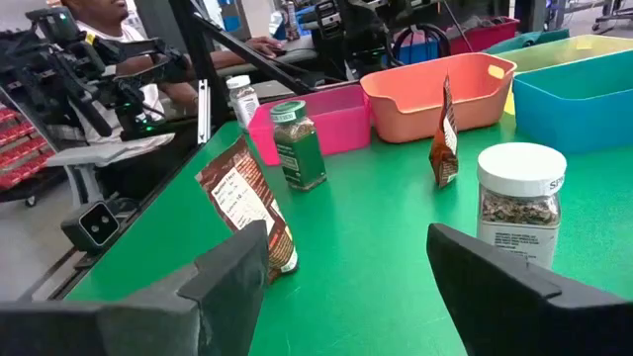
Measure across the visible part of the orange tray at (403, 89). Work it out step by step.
Real size ~ 18.8 cm
Opposite edges: (372, 110), (510, 82)
Size in the image = sqrt((510 - 372)**2 + (110 - 82)**2) = 141 px
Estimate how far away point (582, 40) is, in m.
0.523
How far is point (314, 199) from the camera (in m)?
0.399
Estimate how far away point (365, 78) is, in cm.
52.2
